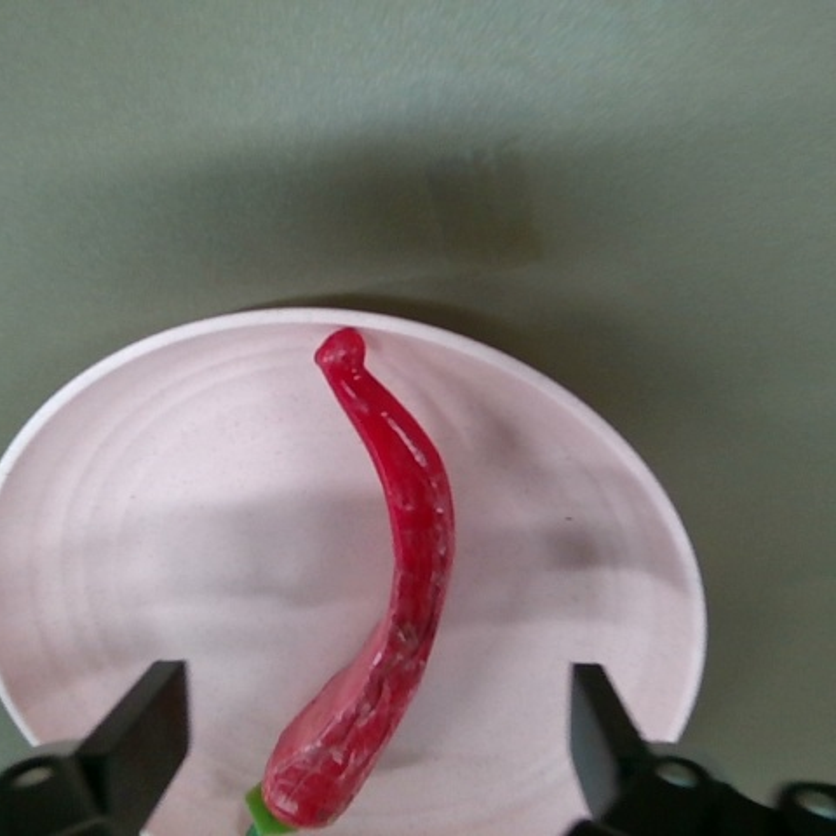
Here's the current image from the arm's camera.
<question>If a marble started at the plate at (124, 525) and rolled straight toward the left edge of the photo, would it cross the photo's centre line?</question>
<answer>no</answer>
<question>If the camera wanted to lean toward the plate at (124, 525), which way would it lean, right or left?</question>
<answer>left</answer>
